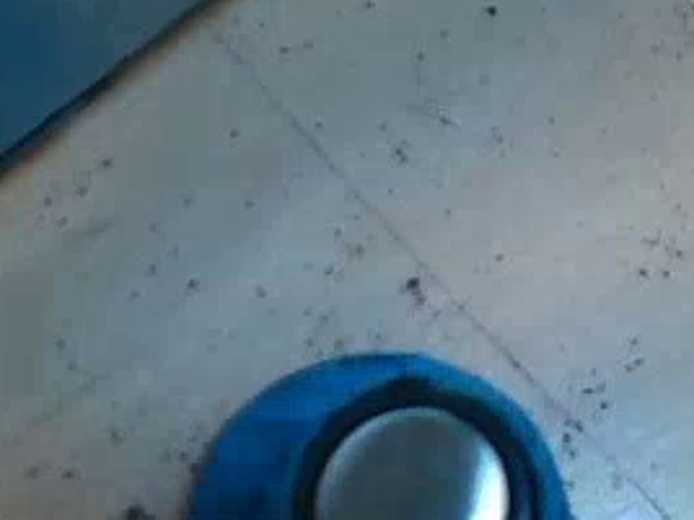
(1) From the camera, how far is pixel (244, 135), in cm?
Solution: 22.6 cm from the camera.
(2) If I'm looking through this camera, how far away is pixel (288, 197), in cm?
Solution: About 22.4 cm.
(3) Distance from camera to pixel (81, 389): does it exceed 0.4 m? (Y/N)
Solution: N
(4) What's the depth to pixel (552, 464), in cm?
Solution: I'd say 21.1 cm.
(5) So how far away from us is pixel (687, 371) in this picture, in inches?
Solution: 8.6 in from the camera.
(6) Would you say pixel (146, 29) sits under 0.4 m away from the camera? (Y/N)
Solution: Y
